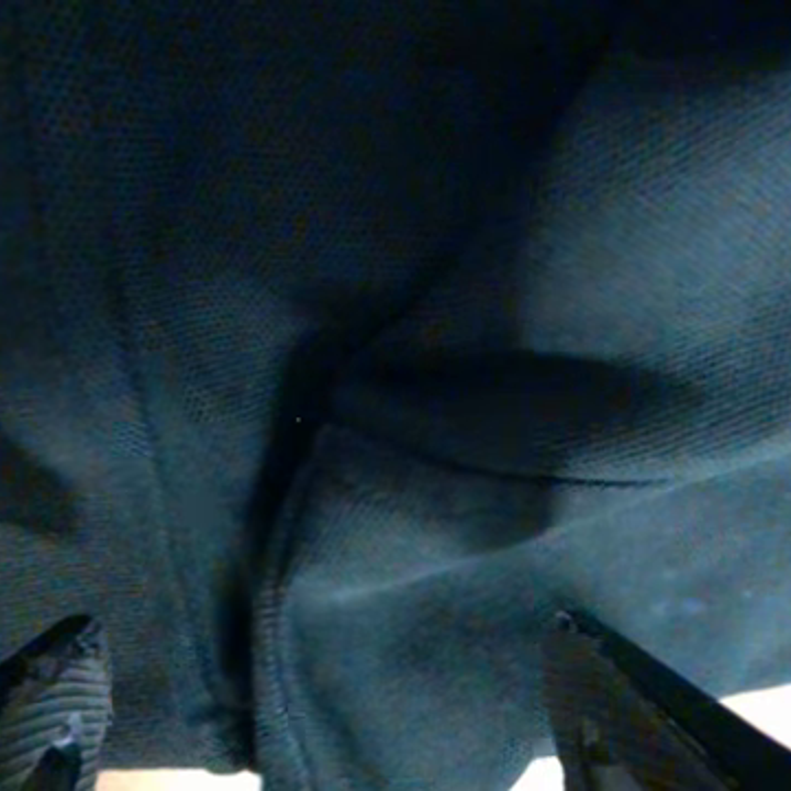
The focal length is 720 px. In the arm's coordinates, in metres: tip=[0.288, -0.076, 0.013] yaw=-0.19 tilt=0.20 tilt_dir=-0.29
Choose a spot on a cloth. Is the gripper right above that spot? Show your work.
Cloth: at (306, 332)
Where the gripper would land: (301, 567)
Offset right in the picture ≈ 0.002 m
Offset up in the picture ≈ 0.036 m
Picture right, in the arm's axes = (cos(yaw), sin(yaw)) = (cos(-0.19), sin(-0.19)) = (0.982, -0.189)
Picture up, in the arm's axes = (-sin(yaw), cos(yaw)) = (0.189, 0.982)
Move = offset right * picture right + offset up * picture up = 0.002 * (0.982, -0.189) + 0.036 * (0.189, 0.982) = (0.009, 0.035) m
Goal = tip + move = (0.288, -0.076) + (0.009, 0.035) = (0.297, -0.041) m
Length of the move = sqrt(0.009^2 + 0.035^2) = 0.036 m
Lined up (within 0.02 m)? 0.036 >= 0.02, so no
